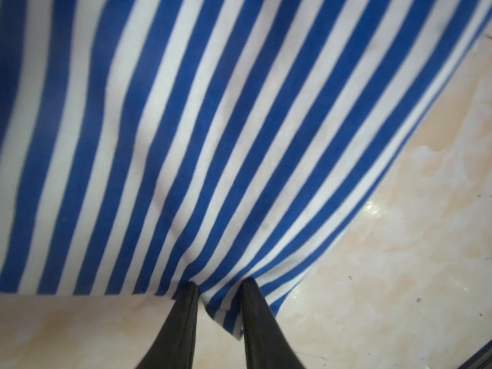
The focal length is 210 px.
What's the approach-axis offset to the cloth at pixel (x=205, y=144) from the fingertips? 0.5 centimetres more.
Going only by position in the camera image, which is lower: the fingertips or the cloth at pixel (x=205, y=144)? The fingertips are lower in the camera image.
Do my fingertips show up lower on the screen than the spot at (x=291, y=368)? No.
